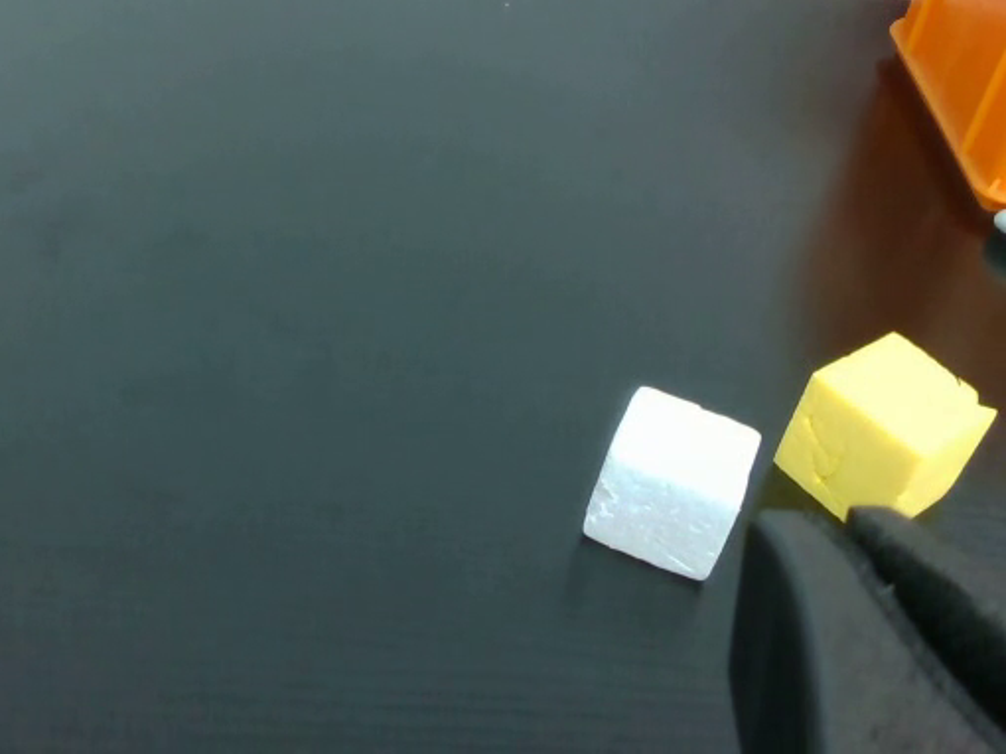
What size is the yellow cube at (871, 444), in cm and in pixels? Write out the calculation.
Real span ≈ 4.8 cm
Opposite edges: (827, 506), (934, 359)
Span in pixels = √((934 − 827)² + (506 − 359)²) = 182 px
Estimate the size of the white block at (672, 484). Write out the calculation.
Real span ≈ 4.1 cm
Opposite edges: (642, 560), (702, 409)
Span in pixels = √((702 − 642)² + (560 − 409)²) = 162 px
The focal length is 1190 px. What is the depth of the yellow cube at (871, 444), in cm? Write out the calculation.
Depth = focal length × real span / span in pixels = 1190 × 4.8 / 182 = 31.4 cm
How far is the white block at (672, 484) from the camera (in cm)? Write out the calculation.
Depth = focal length × real span / span in pixels = 1190 × 4.1 / 162 = 30.1 cm
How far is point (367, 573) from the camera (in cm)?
29.7
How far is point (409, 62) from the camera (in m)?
0.487
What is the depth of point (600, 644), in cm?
28.8
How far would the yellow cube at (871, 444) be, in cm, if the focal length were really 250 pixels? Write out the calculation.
Depth = focal length × real span / span in pixels = 250 × 4.8 / 182 = 6.6 cm
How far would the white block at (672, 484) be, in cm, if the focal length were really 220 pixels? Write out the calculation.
Depth = focal length × real span / span in pixels = 220 × 4.1 / 162 = 5.6 cm
